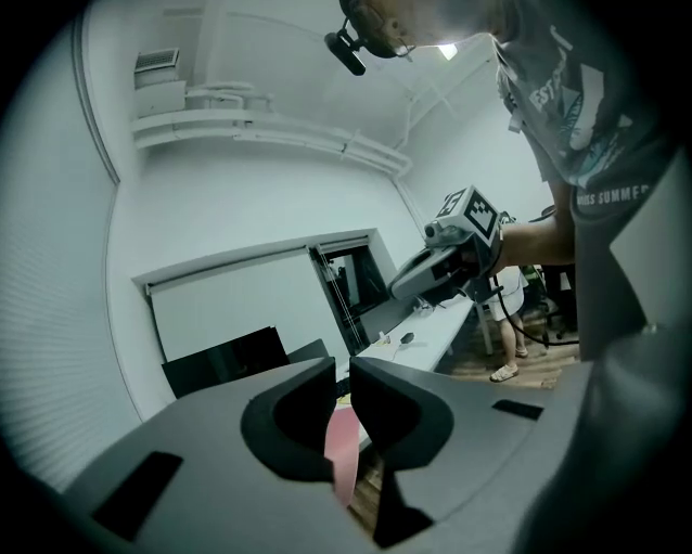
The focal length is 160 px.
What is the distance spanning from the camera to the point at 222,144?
116.7 cm

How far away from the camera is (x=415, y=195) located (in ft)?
8.708

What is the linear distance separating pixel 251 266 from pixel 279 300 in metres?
0.351

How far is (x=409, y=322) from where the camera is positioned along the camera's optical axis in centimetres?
138.3

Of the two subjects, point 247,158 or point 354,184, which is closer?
point 247,158

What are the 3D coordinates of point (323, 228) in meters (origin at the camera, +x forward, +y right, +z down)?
(1.495, -0.209, -0.461)

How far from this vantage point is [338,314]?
145.4cm

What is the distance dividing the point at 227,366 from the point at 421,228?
2.915 meters

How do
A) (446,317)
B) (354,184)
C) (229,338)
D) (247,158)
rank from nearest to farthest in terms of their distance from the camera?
1. (229,338)
2. (446,317)
3. (247,158)
4. (354,184)

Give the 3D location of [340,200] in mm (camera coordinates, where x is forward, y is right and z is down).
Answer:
(1762, -68, -881)

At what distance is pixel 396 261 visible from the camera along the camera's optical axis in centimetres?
186.3

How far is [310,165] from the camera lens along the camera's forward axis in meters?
1.715

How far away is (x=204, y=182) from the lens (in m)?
0.994

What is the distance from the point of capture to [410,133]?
232.6 cm

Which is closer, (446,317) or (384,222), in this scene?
(446,317)

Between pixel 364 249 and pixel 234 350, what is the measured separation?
1734 millimetres

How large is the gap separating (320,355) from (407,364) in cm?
55.6
